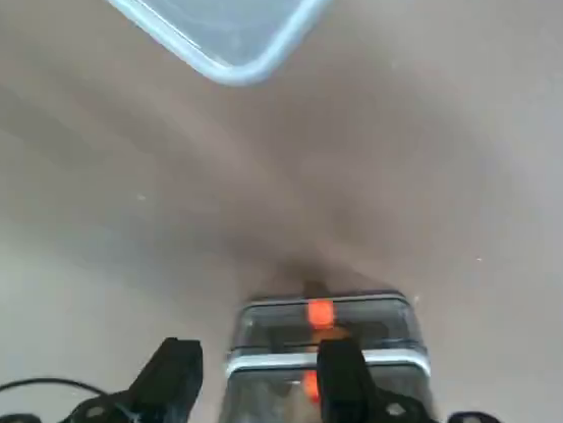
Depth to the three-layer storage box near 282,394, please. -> 9 inches, roughly.
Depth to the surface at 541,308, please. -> 11 inches, roughly.
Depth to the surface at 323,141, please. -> 9 inches, roughly.
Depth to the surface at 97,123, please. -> 9 inches, roughly.
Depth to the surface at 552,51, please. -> 8 inches, roughly.
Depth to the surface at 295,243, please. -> 10 inches, roughly.
